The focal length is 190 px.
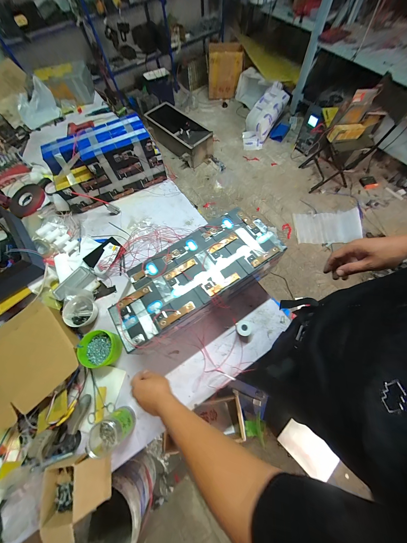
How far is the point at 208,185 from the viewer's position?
6.310 ft

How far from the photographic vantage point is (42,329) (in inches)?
26.88

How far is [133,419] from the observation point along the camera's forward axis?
0.594m

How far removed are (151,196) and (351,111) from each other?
1.529 m

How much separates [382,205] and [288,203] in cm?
81.0

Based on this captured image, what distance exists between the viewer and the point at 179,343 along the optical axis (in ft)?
2.218

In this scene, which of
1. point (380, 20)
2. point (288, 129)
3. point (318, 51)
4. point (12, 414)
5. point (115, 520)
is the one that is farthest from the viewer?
point (288, 129)

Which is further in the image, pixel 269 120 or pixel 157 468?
pixel 269 120

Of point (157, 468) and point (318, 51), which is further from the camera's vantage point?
point (318, 51)

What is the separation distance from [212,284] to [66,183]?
805 mm

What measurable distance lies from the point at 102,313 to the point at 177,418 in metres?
0.527

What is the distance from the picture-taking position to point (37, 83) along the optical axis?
1210mm

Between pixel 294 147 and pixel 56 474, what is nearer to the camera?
pixel 56 474

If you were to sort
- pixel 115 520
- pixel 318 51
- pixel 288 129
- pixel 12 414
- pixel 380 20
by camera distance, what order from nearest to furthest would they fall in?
pixel 12 414, pixel 115 520, pixel 380 20, pixel 318 51, pixel 288 129

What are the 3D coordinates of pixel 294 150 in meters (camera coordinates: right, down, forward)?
(0.942, -1.256, 1.978)

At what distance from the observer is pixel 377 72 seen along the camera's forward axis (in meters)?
1.398

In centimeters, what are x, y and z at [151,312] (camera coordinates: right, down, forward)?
(-14.7, 11.7, 53.9)

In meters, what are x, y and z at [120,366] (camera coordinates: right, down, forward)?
(-0.296, 0.337, 0.677)

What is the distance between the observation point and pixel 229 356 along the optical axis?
672mm

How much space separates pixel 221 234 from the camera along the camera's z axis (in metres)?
0.624

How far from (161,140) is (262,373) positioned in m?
2.466

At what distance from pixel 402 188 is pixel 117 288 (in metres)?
2.524

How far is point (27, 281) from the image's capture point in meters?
0.741
